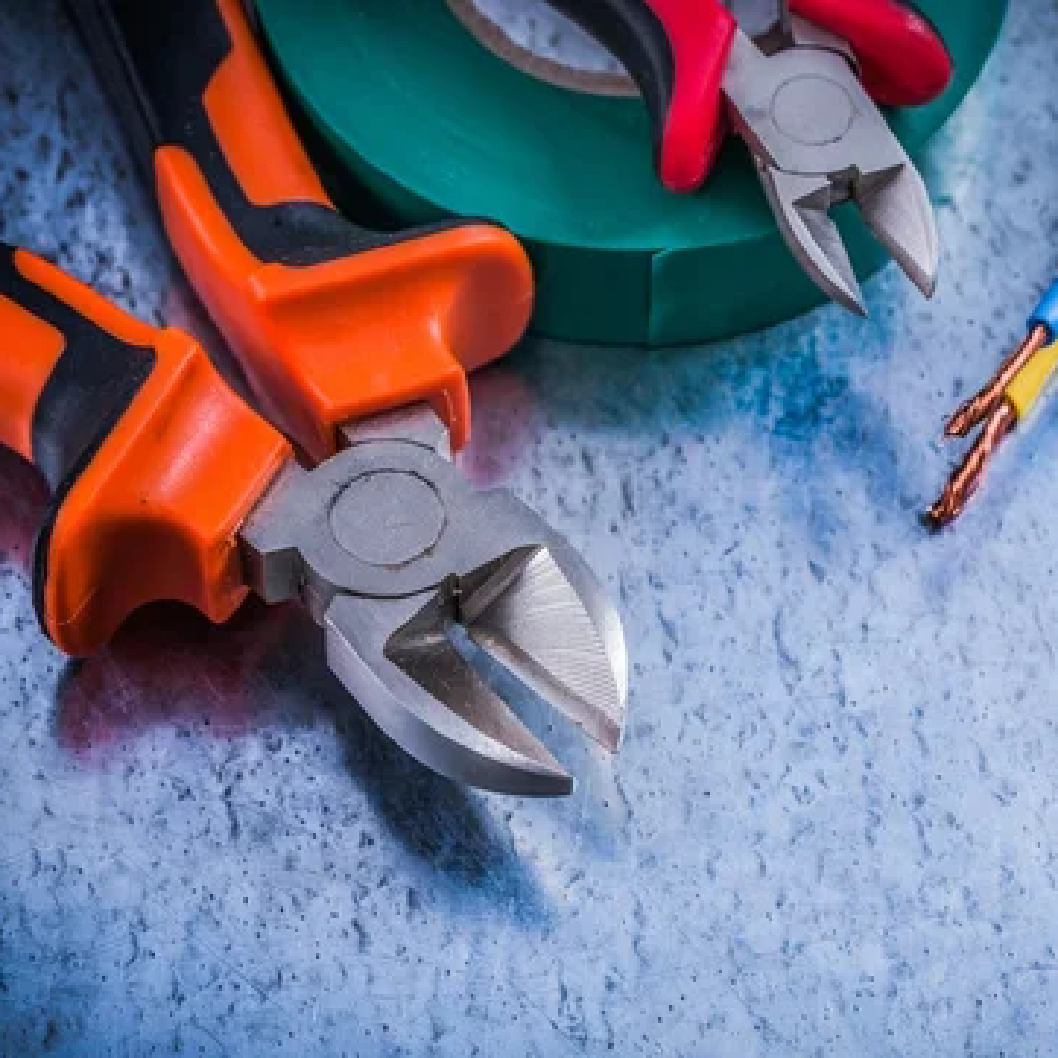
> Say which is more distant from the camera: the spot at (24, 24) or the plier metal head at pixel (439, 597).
the spot at (24, 24)
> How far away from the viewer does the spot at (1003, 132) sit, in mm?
376 mm
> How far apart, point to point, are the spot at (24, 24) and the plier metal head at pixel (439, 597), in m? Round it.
0.10 m
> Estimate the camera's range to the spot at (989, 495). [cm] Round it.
35 cm
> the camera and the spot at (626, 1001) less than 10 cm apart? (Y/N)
N
